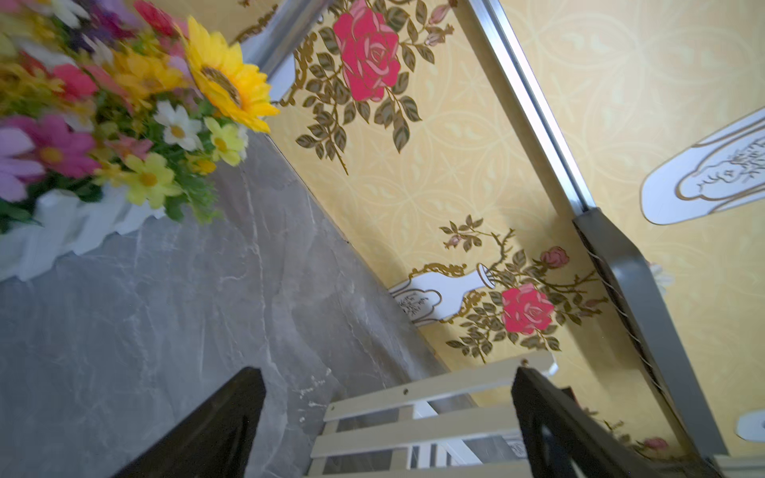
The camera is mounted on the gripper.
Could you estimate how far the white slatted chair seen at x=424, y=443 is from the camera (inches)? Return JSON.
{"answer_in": 9.6}
